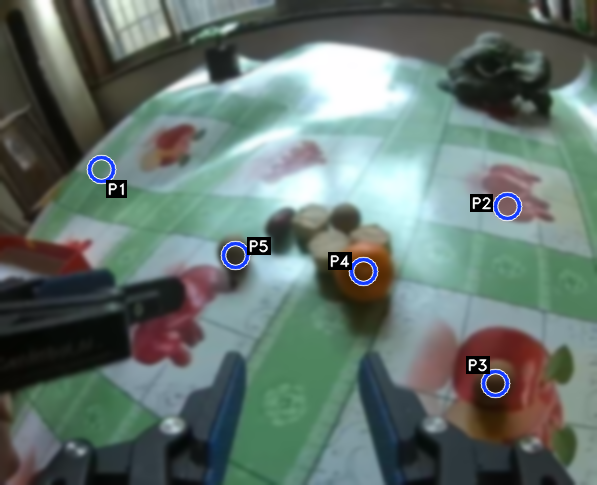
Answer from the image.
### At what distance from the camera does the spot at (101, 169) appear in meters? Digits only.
0.418

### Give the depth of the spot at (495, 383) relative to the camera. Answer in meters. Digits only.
0.121

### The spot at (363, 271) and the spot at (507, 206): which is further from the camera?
spot at (507, 206)

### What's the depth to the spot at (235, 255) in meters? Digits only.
0.224

